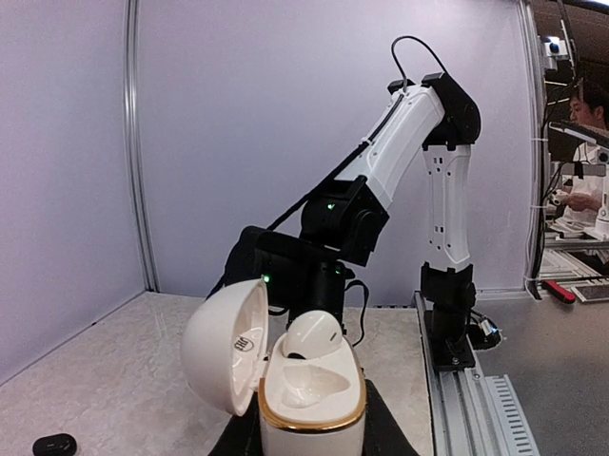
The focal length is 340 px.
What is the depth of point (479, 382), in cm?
41.7
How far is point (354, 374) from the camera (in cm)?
7.1
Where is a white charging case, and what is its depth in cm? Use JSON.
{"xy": [311, 399], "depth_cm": 6.6}
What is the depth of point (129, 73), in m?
0.788
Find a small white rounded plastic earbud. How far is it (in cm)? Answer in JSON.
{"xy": [314, 336], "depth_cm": 8.3}
